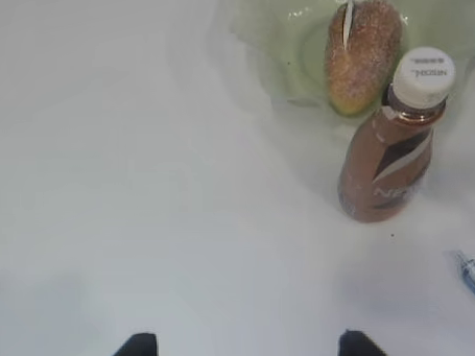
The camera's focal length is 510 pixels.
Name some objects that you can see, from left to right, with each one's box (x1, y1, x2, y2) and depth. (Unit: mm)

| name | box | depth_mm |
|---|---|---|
| brown bread roll | [325, 0, 402, 115] | 426 |
| brown plastic bottle | [338, 47, 454, 222] | 338 |

